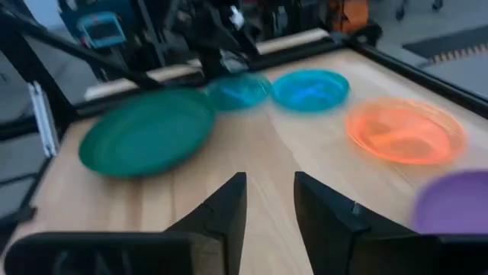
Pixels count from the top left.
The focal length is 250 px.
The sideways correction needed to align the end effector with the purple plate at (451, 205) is 21.7 cm right.
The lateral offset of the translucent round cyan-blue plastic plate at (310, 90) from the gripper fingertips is 12.4 cm right.
